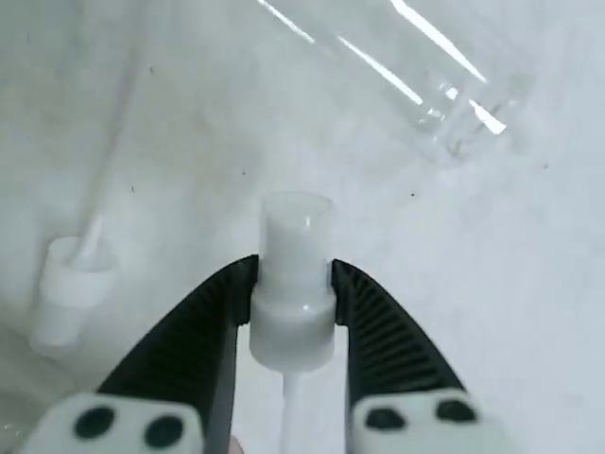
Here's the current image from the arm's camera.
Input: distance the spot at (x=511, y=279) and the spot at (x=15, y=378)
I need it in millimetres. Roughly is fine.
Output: Looks like 216 mm.
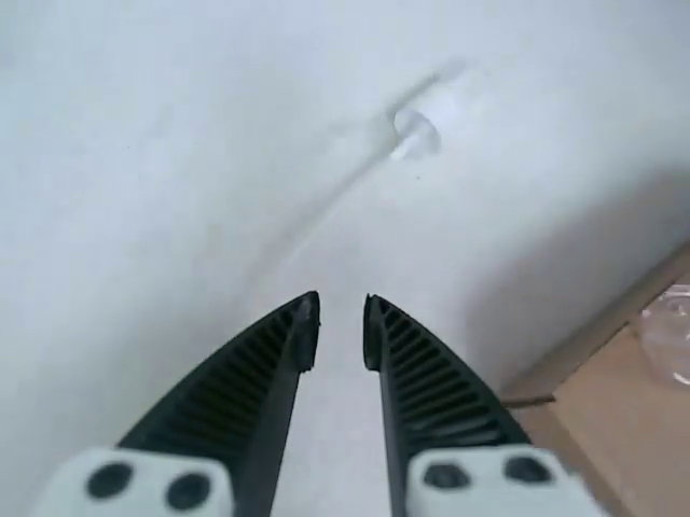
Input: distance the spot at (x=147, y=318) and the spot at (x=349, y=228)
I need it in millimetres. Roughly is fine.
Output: Looks like 86 mm.
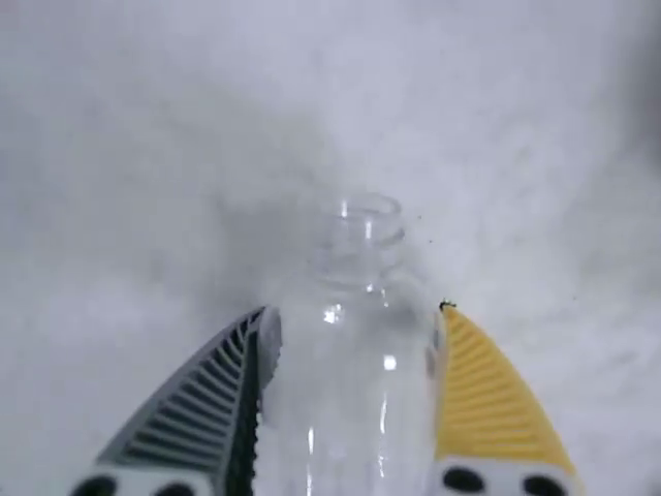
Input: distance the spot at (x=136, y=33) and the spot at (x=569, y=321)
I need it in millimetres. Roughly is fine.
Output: Looks like 138 mm.
